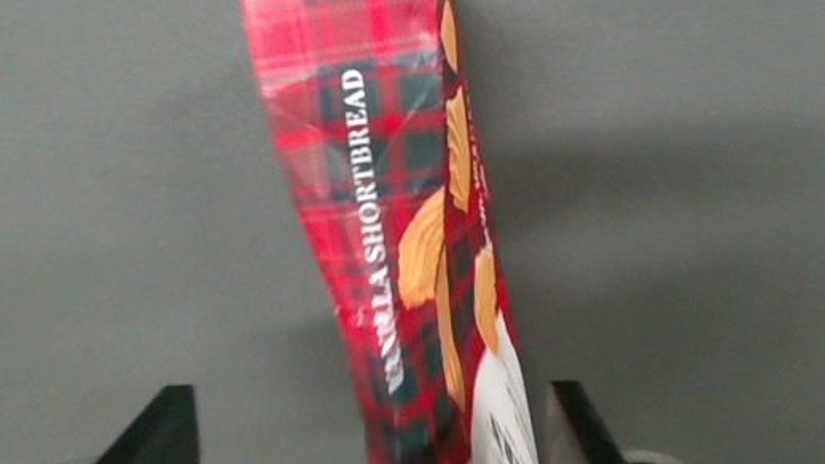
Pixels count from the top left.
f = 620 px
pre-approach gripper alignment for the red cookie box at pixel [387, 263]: 6 millimeters right; 41 millimeters up
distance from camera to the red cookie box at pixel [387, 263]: 133 millimeters
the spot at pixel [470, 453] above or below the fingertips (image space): below
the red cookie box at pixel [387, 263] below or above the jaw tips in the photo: above
